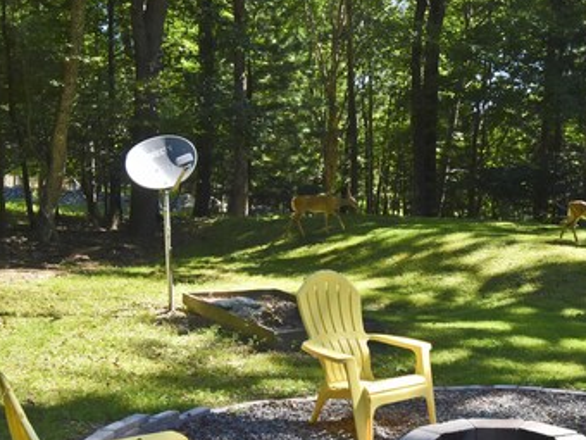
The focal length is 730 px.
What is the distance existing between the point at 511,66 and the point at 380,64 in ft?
14.2

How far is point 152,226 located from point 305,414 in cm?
1152

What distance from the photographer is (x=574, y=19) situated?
54.1 feet

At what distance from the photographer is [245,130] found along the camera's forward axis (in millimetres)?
15447

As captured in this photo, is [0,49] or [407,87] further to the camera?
[407,87]

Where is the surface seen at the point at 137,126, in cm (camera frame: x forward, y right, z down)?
(1510, -308, -186)

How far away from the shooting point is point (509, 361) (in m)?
6.51

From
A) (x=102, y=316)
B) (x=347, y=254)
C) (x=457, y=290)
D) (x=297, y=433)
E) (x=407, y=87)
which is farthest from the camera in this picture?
(x=407, y=87)

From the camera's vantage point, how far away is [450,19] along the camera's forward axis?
74.7 ft

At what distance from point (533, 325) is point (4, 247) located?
9.23 m

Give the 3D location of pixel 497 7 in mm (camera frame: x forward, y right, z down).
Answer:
(18030, 5173, -5376)

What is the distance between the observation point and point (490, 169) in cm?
1827

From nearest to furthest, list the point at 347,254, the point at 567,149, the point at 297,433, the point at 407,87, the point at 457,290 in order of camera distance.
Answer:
1. the point at 297,433
2. the point at 457,290
3. the point at 347,254
4. the point at 567,149
5. the point at 407,87

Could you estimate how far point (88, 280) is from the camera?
411 inches

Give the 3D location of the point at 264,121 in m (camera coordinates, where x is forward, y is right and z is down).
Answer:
(16.00, -0.59, -2.13)

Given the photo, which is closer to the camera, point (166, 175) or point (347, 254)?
point (166, 175)

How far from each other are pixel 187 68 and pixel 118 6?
102 inches

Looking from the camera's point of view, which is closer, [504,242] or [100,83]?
[504,242]

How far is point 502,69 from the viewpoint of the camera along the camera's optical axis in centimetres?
1793

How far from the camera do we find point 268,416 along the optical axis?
16.6 ft

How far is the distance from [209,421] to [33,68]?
11.5 meters

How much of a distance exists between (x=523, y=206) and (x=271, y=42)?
7.93 m

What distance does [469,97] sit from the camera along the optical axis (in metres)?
18.6
